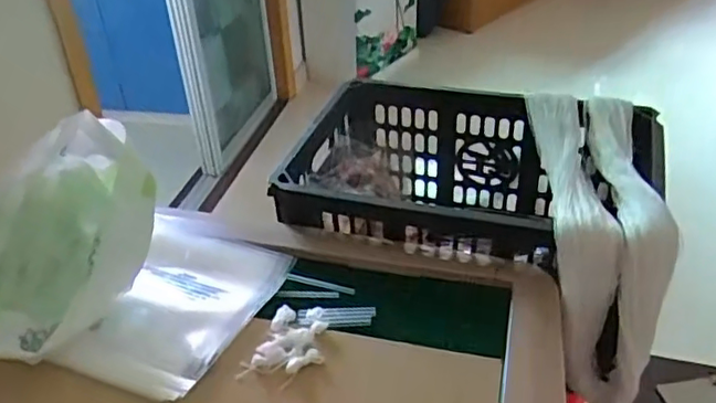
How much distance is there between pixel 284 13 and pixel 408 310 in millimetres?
2244

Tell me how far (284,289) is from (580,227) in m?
0.32

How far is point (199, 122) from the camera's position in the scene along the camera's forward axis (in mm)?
2360

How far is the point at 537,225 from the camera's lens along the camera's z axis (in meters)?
0.70

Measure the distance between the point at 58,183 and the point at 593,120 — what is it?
667 millimetres

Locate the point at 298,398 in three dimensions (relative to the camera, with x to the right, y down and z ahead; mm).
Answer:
(-53, 177, 591)

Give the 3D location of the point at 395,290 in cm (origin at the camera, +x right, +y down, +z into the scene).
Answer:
(3.9, 9.4, 68.9)

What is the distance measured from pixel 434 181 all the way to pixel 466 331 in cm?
44.7

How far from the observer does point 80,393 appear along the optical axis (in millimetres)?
588

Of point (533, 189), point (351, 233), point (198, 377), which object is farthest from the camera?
point (533, 189)

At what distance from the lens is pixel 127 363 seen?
60.4 centimetres

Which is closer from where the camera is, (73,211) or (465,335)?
(465,335)

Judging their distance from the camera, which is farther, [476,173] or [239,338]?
[476,173]

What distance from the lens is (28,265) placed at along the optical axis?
0.69 meters

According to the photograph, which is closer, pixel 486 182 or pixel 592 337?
pixel 592 337

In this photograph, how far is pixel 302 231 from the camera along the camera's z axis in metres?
0.79

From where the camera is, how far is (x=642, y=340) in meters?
0.71

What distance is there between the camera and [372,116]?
99.3 cm

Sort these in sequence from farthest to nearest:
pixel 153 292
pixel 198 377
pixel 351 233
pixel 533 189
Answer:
pixel 533 189
pixel 351 233
pixel 153 292
pixel 198 377

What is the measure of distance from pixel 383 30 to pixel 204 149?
893mm

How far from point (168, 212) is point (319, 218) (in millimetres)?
195

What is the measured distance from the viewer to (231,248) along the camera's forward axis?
73.9cm

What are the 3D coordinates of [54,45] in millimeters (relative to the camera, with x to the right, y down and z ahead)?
(-704, -361, 1478)
